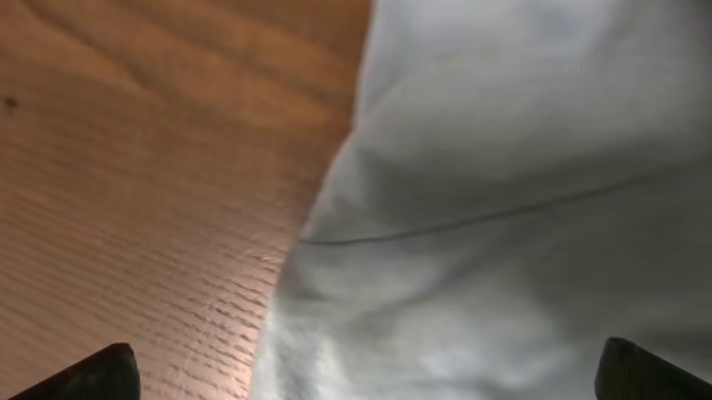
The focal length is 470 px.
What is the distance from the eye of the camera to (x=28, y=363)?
0.168m

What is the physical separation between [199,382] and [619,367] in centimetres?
12.2

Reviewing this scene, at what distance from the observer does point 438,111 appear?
13.2 centimetres

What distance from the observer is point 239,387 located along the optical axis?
0.482 feet

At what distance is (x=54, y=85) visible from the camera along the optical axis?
0.165m

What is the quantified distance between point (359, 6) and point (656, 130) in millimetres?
87

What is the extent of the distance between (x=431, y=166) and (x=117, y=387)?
0.301 ft

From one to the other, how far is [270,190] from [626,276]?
0.336ft

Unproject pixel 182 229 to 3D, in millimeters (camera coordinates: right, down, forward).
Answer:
(-56, 10, 152)

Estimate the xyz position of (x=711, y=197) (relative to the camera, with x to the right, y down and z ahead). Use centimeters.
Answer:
(8.9, -0.1, 11.4)

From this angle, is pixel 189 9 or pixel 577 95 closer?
pixel 577 95

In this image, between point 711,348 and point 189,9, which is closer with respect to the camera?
point 711,348

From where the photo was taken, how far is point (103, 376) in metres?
0.084

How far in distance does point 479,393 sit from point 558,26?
0.335ft

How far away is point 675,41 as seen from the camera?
0.117 metres

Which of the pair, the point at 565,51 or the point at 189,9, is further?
the point at 189,9

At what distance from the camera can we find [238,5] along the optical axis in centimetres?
14.7

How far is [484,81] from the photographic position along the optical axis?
0.422 ft

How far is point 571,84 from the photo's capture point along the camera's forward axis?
0.123 meters

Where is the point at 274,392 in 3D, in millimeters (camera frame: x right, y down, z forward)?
(-25, 60, 143)

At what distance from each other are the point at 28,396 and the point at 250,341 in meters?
0.079
